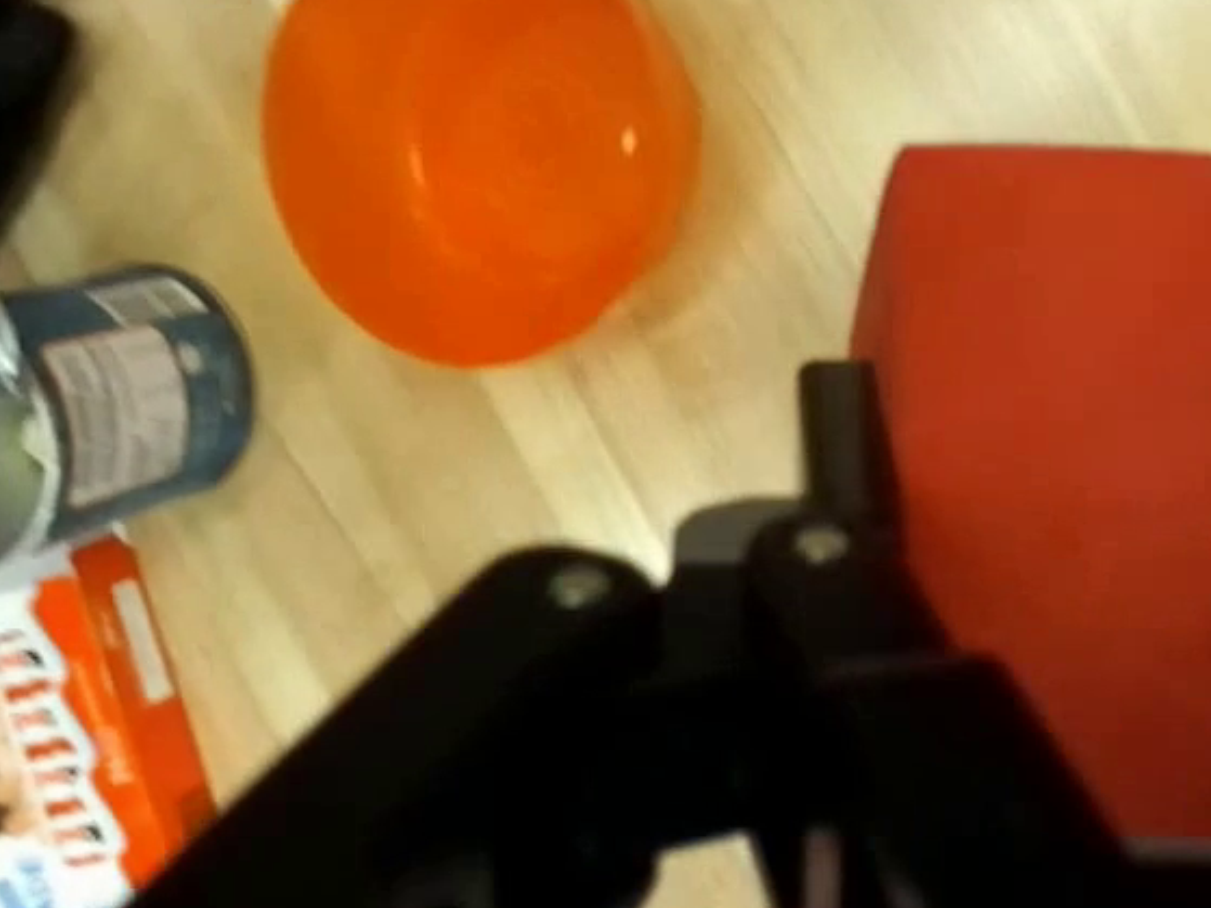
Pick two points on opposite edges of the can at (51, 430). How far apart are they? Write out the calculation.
Actual span: about 7.1 cm
Edges: (3, 295), (89, 534)
Span in the image = sqrt((89 - 3)^2 + (534 - 295)^2) = 254 px
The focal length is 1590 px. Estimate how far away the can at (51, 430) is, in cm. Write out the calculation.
Distance from the camera = focal length * actual span / span in the image = 1590 * 7.1 / 254 = 44.4 cm
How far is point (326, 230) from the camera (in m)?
0.446
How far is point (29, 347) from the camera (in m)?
0.428
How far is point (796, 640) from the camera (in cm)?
11.1
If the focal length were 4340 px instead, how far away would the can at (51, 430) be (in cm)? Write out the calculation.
Distance from the camera = focal length * actual span / span in the image = 4340 * 7.1 / 254 = 121.3 cm
